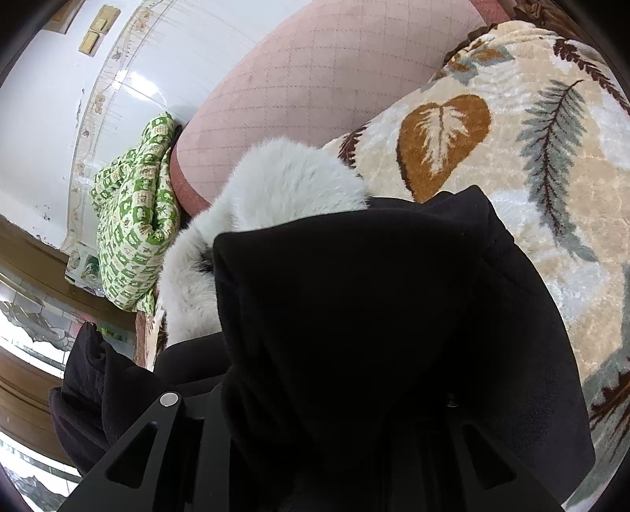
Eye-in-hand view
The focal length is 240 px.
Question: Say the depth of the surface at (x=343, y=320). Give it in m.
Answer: 0.066 meters

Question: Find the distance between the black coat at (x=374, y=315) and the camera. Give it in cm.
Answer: 6.6 centimeters

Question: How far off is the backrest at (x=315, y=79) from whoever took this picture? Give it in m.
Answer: 0.273 meters

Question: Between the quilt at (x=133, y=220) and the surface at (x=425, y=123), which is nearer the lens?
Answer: The surface at (x=425, y=123)

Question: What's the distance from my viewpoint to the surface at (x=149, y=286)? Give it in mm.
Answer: 572 millimeters

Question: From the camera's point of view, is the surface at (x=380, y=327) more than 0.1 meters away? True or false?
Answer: False

